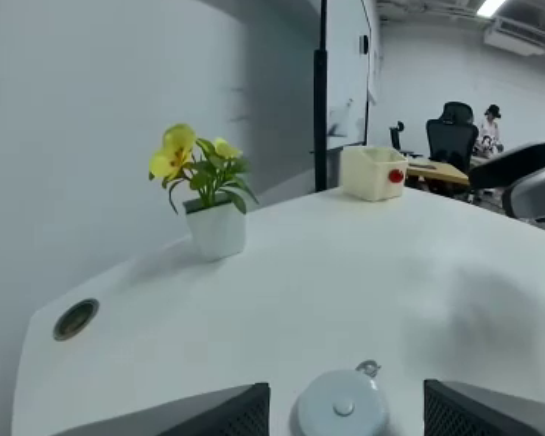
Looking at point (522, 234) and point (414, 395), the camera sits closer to point (414, 395).
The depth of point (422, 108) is three thousand four hundred ninety-one millimetres.
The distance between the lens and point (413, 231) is two hundred ninety-two millimetres.
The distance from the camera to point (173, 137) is two hundred forty-four millimetres.
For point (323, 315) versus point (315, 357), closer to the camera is point (315, 357).
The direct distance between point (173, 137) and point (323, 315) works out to two hundred thirty-three millimetres.
